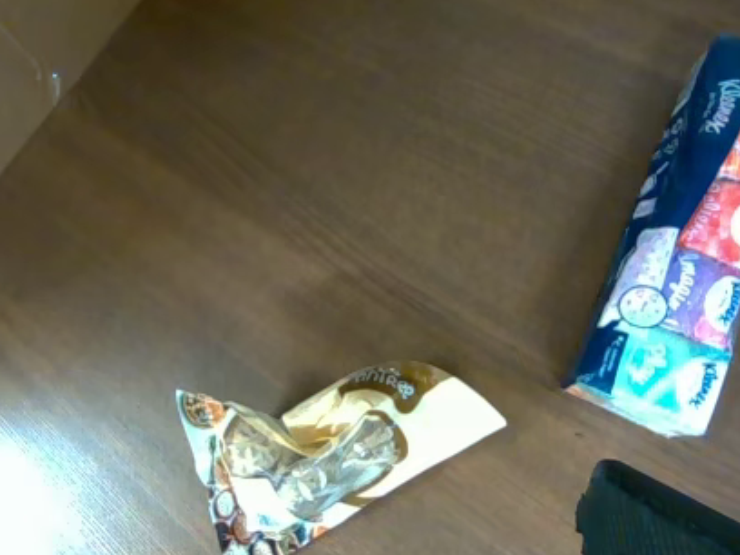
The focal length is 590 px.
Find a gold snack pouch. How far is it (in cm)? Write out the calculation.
Location: (294, 470)
Endpoints: (206, 487), (486, 403)
Apparent size = √((486 - 206)² + (487 - 403)²) = 292 px
Real size ≈ 19.6 cm
Depth = focal length × real size / apparent size = 590 × 19.6 / 292 = 39.6 cm
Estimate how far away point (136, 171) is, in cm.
54.3
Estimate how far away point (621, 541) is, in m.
0.084
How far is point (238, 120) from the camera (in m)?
0.534
